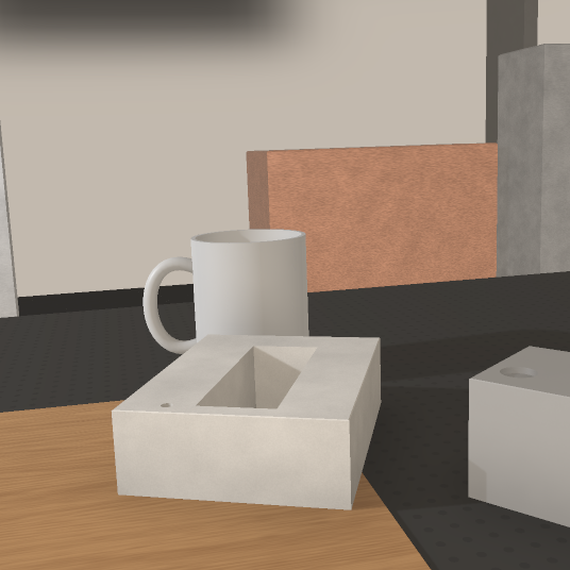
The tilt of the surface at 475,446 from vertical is 0 degrees.
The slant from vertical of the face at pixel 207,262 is 0 degrees.
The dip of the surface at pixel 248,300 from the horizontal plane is 90 degrees.
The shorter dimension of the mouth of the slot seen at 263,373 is 41 mm.
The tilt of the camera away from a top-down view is 79 degrees.
